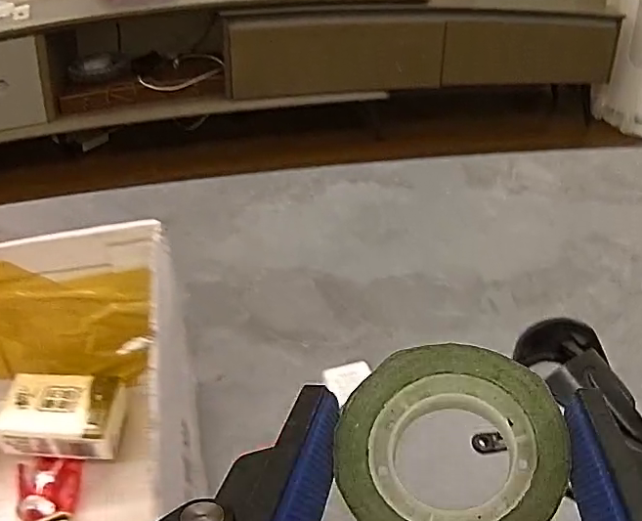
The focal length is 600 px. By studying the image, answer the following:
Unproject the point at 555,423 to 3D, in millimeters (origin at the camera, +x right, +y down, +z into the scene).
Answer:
(47, 34, 113)

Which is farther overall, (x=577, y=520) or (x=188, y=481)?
(x=577, y=520)

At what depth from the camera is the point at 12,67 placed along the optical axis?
52.99 inches

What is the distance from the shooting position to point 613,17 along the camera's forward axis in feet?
5.08

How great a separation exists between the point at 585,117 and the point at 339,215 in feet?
5.23

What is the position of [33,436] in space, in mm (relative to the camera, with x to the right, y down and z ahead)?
(-169, 98, 307)

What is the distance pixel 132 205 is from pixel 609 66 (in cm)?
161.2

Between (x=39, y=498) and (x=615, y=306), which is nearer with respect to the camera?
(x=39, y=498)

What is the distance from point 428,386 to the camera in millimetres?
122

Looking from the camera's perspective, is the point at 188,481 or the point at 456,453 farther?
the point at 456,453

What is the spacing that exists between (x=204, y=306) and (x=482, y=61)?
1.37 m

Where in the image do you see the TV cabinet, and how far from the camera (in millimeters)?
[235, 51], 1439 millimeters

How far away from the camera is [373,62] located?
151.9 cm

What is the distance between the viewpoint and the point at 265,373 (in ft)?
1.30

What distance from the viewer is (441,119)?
5.852 feet

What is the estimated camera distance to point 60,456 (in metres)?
0.32

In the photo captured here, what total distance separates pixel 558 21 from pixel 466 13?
29.3 cm

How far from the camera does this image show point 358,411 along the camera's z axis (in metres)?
0.12
